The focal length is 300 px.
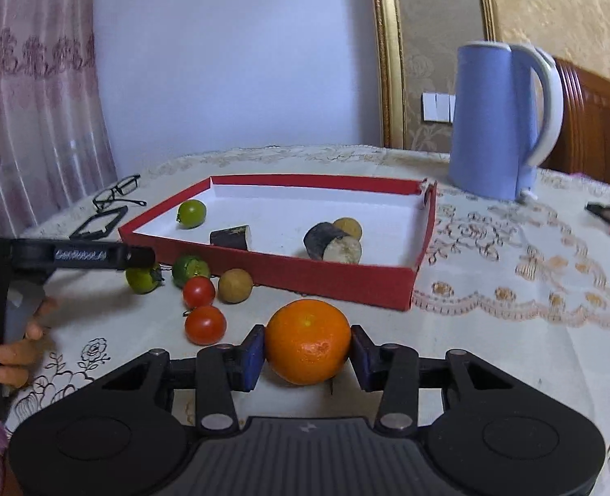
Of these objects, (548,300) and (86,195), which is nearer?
(548,300)

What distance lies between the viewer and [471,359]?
3.03 inches

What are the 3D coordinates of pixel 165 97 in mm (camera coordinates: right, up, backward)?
(-570, 621, -1048)

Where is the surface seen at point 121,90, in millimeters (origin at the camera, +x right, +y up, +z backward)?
(-817, 714, -1051)

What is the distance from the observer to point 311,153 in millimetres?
678

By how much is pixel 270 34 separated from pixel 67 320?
1.057 meters

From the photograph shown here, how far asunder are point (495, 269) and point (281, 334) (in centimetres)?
20.4

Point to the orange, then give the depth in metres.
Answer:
(308, 341), 0.118 metres

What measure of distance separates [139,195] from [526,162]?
0.674 meters

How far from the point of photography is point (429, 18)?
682mm

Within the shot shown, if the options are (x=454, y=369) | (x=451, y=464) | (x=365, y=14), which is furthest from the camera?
(x=365, y=14)

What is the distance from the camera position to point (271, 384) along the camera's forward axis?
0.156 metres

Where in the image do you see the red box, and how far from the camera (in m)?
(343, 281), 0.203 m

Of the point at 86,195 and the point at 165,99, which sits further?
the point at 86,195

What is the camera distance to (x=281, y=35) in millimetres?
874

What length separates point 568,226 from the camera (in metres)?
0.282

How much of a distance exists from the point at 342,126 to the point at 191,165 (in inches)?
21.57

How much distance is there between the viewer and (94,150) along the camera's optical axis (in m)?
1.139

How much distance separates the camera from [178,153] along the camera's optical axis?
1.162 metres
